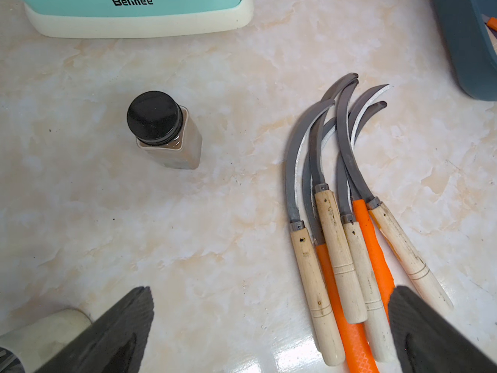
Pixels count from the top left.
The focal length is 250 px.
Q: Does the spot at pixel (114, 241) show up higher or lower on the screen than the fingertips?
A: The spot at pixel (114, 241) is higher in the camera image.
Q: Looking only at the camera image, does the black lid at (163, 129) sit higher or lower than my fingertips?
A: The black lid at (163, 129) is higher in the camera image.
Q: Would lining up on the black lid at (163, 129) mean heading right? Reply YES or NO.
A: NO
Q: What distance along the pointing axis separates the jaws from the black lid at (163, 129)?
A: Along the tool axis, the black lid at (163, 129) sits beyond the tool tip by 13.4 cm.
